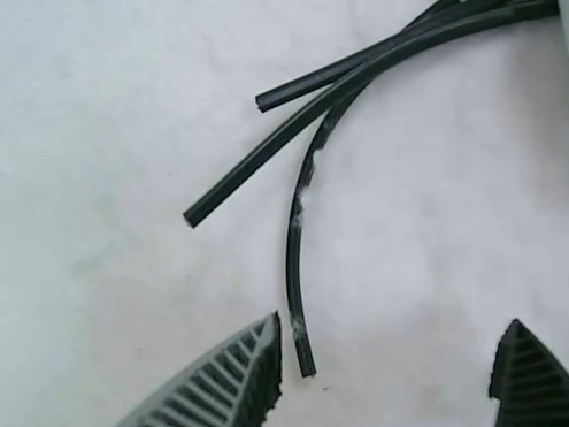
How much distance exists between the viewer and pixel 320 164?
0.500 ft

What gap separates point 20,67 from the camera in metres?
0.202

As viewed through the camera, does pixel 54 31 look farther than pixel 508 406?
Yes

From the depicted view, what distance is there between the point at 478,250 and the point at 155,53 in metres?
0.123

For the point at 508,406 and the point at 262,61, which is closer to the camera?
the point at 508,406

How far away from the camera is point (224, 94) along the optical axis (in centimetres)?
16.8

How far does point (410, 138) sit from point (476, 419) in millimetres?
76

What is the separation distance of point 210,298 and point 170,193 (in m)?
0.037

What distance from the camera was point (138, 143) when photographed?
0.176 meters

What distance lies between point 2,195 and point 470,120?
16.1 centimetres

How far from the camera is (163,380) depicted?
0.156m

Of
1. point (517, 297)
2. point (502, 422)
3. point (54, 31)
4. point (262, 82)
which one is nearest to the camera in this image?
point (502, 422)

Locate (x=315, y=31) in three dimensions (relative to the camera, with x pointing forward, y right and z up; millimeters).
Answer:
(161, 10, 55)

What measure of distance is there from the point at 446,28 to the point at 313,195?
0.188 feet

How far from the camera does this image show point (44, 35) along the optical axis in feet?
0.659

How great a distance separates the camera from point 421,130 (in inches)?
5.67

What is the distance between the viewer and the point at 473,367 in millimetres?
127

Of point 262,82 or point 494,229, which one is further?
point 262,82

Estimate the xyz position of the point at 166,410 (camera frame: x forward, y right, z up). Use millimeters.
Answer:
(94, -21, -36)

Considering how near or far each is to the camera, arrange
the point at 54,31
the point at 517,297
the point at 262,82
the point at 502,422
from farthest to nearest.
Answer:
the point at 54,31 > the point at 262,82 > the point at 517,297 > the point at 502,422

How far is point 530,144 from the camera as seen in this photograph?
0.134 meters

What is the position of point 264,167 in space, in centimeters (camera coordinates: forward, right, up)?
(15.8, -0.6, 1.4)

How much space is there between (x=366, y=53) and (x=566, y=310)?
8.4 centimetres
